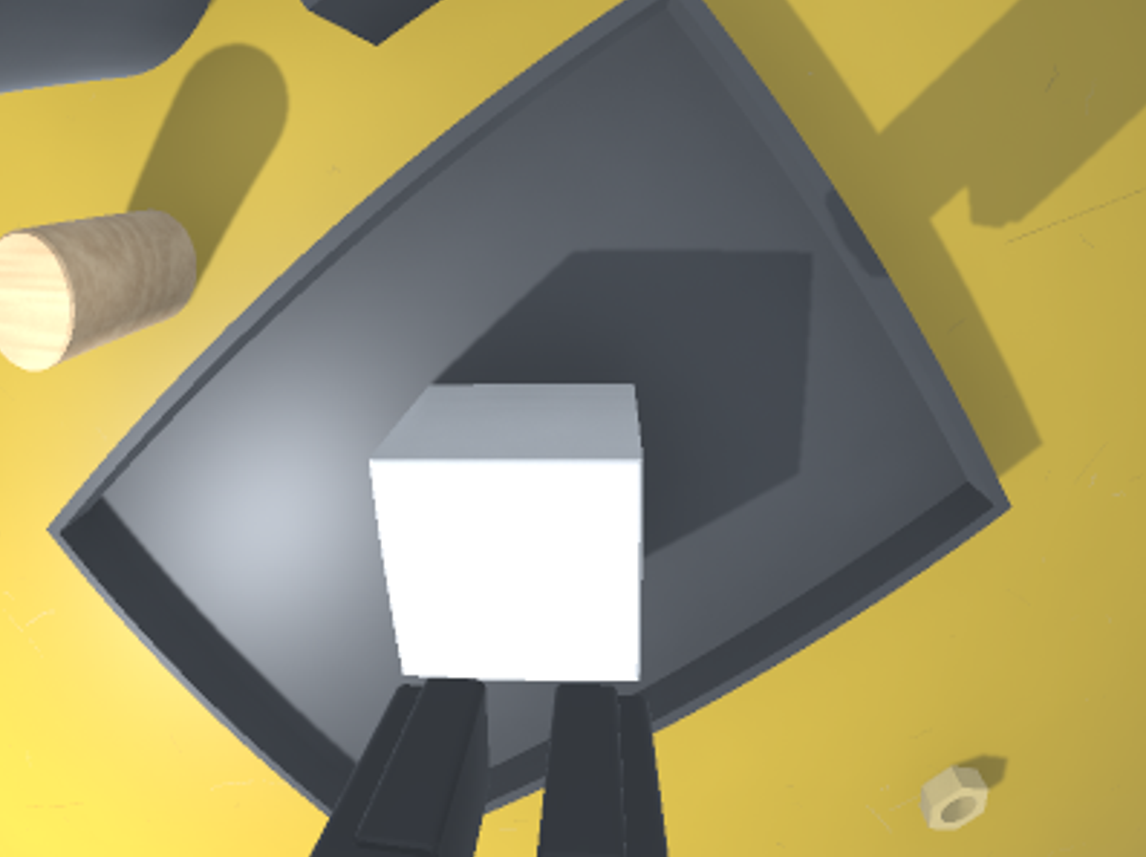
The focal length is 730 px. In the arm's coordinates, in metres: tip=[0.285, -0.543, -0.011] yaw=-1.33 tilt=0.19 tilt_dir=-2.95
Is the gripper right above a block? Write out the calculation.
Block: at (515, 532)
Going straight down, the gripper lands at: (548, 556)
Error right in the picture ≈ -0.007 m
Error up in the picture ≈ 0.006 m
Picture right, in the arm's axes = (cos(yaw), sin(yaw)) = (cos(-1.33), sin(-1.33)) = (0.238, -0.971)
Picture up, in the arm's axes = (-sin(yaw), cos(yaw)) = (0.971, 0.238)
Move = error right * picture right + error up * picture up = -0.007 * (0.238, -0.971) + 0.006 * (0.971, 0.238) = (0.004, 0.008) m
New position = tip + move = (0.285, -0.543) + (0.004, 0.008) = (0.289, -0.535) m
Length of the move = sqrt(0.004^2 + 0.008^2) = 0.009 m
Lined up (within 0.02 m)? 0.009 < 0.02, so yes
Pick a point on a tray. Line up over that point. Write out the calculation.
Tray: at (549, 287)
Going straight down, the gripper lands at: (548, 556)
Error right in the picture ≈ -0.004 m
Error up in the picture ≈ 0.049 m
Picture right, in the arm's axes = (cos(yaw), sin(yaw)) = (cos(-1.33), sin(-1.33)) = (0.238, -0.971)
Picture up, in the arm's axes = (-sin(yaw), cos(yaw)) = (0.971, 0.238)
Move = error right * picture right + error up * picture up = -0.004 * (0.238, -0.971) + 0.049 * (0.971, 0.238) = (0.047, 0.016) m
New position = tip + move = (0.285, -0.543) + (0.047, 0.016) = (0.332, -0.527) m
Length of the move = sqrt(0.047^2 + 0.016^2) = 0.050 m
Lined up before moving (within 0.02 m)? 0.050 >= 0.02, so no
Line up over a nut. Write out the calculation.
Nut: at (948, 789)
Going straight down, the gripper lands at: (548, 556)
Error right in the picture ≈ 0.154 m
Error up in the picture ≈ -0.143 m
Picture right, in the arm's axes = (cos(yaw), sin(yaw)) = (cos(-1.33), sin(-1.33)) = (0.238, -0.971)
Picture up, in the arm's axes = (-sin(yaw), cos(yaw)) = (0.971, 0.238)
Move = error right * picture right + error up * picture up = 0.154 * (0.238, -0.971) + (-0.143) * (0.971, 0.238) = (-0.102, -0.184) m
New position = tip + move = (0.285, -0.543) + (-0.102, -0.184) = (0.183, -0.727) m
Length of the move = sqrt((-0.102)^2 + (-0.184)^2) = 0.210 m
Lined up before moving (within 0.02 m)? 0.210 >= 0.02, so no
